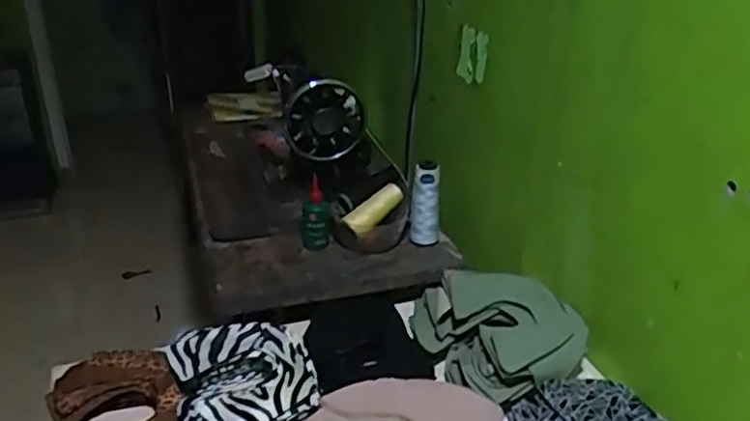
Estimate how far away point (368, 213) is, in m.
1.024
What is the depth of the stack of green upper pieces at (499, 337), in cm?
78.0
